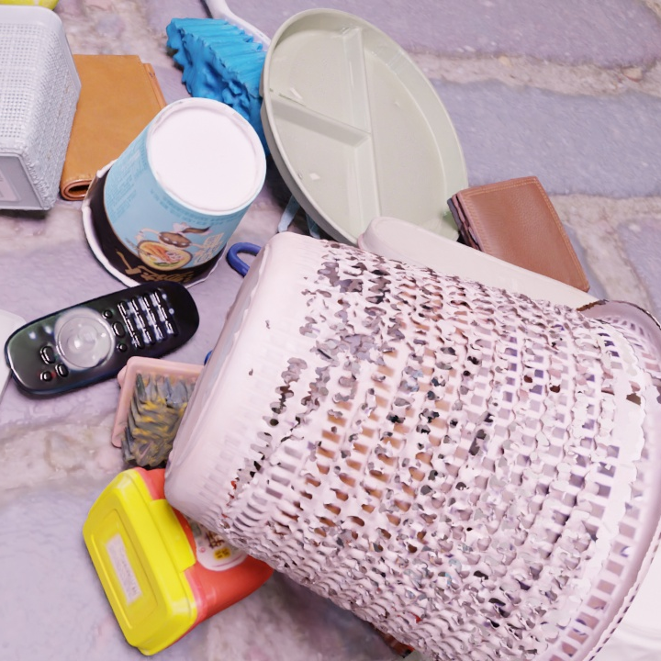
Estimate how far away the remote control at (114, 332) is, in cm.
55.8
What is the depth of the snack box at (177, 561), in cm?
47.9
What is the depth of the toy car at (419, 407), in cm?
60.9
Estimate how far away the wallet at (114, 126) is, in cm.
66.0
